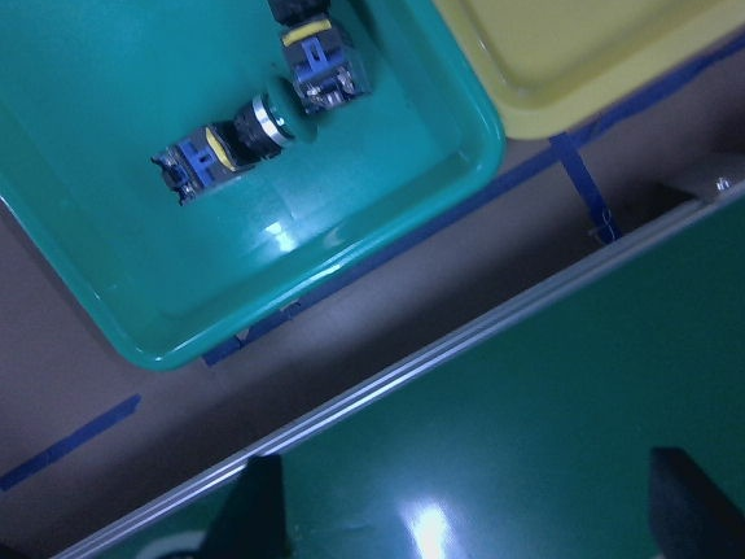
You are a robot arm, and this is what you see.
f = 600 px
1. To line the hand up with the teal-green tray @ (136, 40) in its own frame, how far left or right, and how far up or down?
0.164 meters left; 0.150 meters up
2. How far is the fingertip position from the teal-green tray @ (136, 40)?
0.287 meters
